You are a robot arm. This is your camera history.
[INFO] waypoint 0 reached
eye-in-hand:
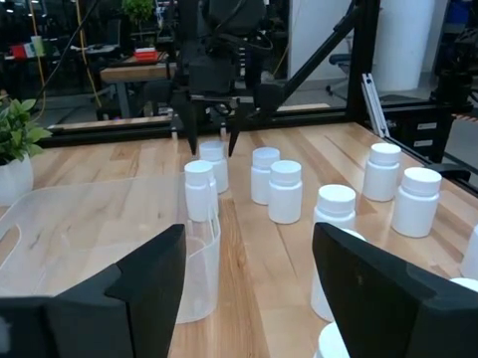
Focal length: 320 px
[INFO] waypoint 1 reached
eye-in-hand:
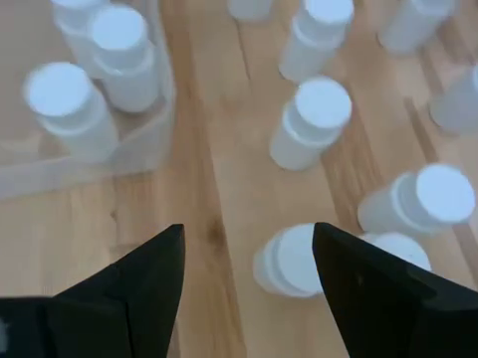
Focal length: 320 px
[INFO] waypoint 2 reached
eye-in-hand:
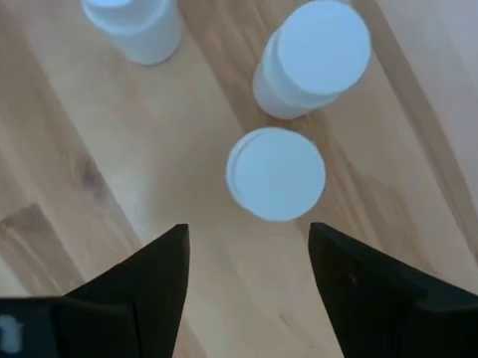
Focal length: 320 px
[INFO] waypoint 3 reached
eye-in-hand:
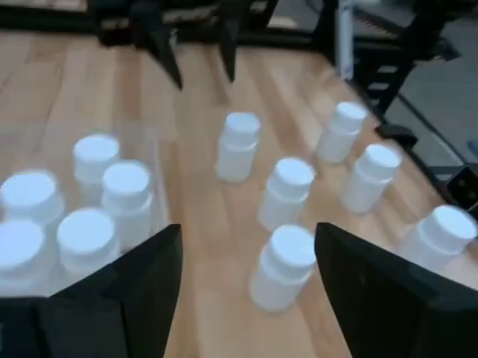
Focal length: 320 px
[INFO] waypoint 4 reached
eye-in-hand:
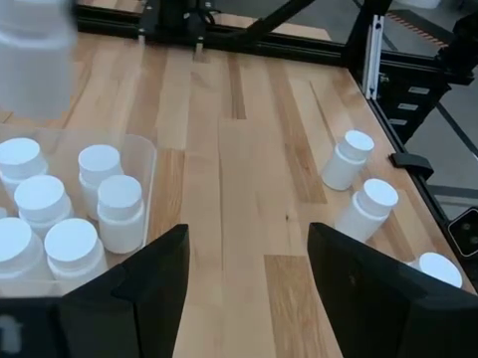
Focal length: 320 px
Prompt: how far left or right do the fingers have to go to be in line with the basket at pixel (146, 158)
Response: 8.8cm left

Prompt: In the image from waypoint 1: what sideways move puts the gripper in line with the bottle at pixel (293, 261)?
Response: 2.5cm right

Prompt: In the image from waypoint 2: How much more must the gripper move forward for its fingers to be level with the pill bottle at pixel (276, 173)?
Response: 2.0cm

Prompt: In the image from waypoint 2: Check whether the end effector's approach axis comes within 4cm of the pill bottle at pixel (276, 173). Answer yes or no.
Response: yes

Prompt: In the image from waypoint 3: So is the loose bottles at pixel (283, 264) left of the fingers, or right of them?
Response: right

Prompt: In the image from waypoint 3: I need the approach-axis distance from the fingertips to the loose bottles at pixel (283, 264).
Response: 9.2cm

